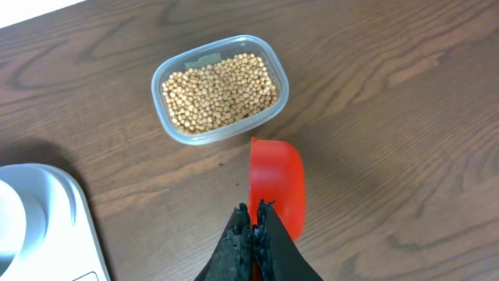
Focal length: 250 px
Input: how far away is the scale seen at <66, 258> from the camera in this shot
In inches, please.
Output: 11.5 in
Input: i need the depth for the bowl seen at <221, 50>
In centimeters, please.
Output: 32.8 cm
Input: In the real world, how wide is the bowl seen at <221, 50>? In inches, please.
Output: 6.3 in
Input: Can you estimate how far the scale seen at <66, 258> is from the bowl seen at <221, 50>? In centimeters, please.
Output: 31.2 cm
